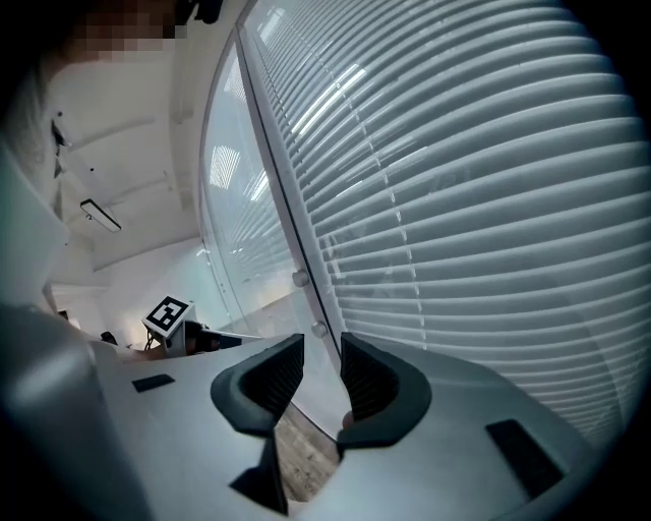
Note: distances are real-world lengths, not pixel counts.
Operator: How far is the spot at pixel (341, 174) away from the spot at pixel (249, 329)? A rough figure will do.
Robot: 1.40 meters
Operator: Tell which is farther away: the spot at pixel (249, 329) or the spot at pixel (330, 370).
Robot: the spot at pixel (249, 329)
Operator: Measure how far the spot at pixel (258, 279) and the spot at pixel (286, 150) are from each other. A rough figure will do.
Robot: 0.46 meters
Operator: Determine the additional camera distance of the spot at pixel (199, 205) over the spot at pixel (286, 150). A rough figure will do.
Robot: 1.59 meters
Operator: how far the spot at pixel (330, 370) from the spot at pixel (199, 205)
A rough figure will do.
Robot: 2.60 meters
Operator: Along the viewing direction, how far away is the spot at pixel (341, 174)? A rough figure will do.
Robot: 0.20 meters
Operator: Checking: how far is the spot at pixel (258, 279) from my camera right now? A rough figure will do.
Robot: 0.57 meters
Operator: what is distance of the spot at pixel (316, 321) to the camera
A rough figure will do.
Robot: 0.28 meters
